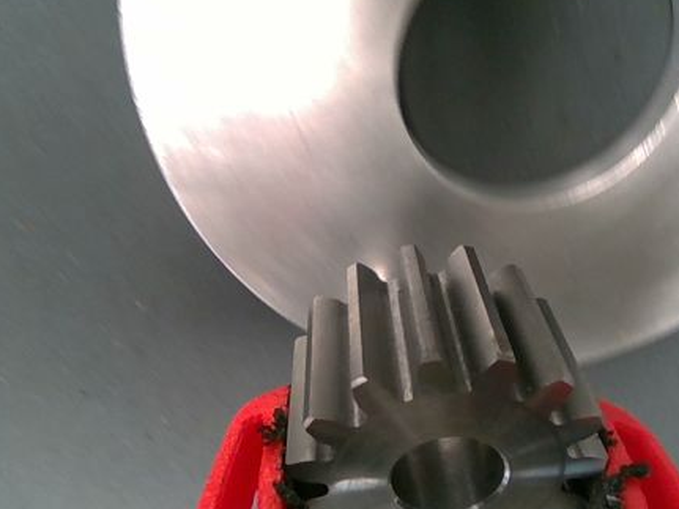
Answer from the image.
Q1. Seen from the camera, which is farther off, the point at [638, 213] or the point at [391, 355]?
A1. point at [638, 213]

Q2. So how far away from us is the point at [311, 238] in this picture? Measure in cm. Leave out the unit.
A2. 11.9

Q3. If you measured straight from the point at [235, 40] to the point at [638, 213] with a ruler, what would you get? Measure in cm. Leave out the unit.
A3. 8.3

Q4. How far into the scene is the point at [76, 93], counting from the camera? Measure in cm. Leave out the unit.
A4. 10.9

